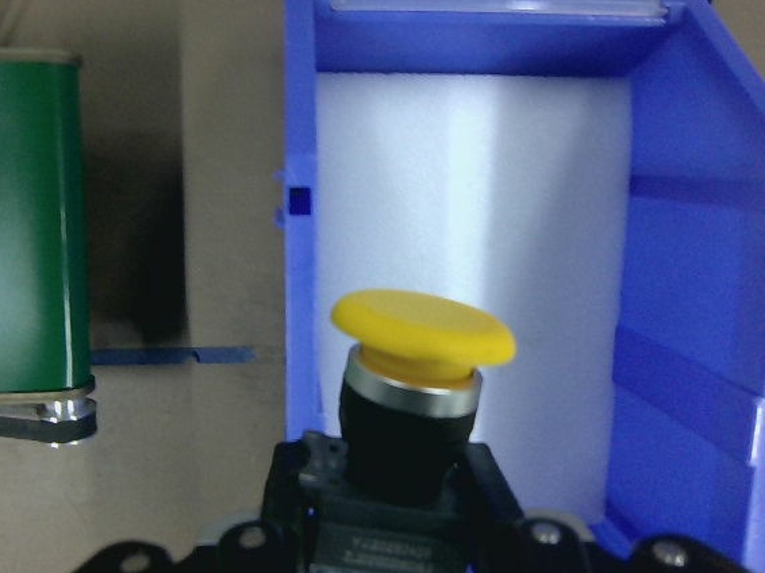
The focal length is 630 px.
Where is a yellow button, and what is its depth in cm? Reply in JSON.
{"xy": [421, 339], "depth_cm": 14.0}
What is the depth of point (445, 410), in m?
0.136
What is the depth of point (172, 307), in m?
0.363
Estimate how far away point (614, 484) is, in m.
0.359
